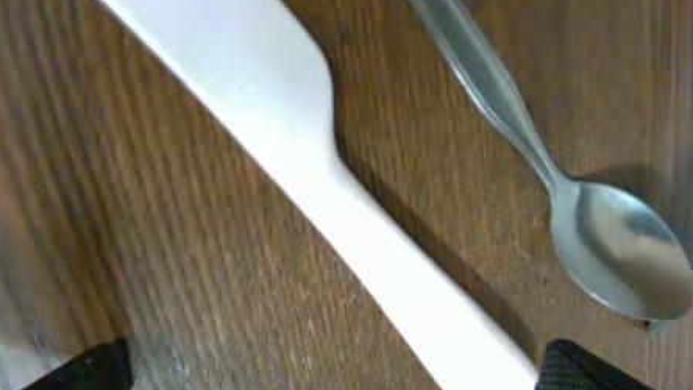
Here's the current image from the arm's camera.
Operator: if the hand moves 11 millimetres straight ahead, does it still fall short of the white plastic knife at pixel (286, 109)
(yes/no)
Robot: yes
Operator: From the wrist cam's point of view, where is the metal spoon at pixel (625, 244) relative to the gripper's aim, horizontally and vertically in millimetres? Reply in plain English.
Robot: Just 75 millimetres right and 3 millimetres up.
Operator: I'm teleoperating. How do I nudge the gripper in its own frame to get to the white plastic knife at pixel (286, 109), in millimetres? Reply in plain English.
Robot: Shift 9 millimetres left, 43 millimetres up and 23 millimetres forward.
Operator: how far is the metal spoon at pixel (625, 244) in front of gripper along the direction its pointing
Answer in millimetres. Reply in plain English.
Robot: Around 40 millimetres forward.
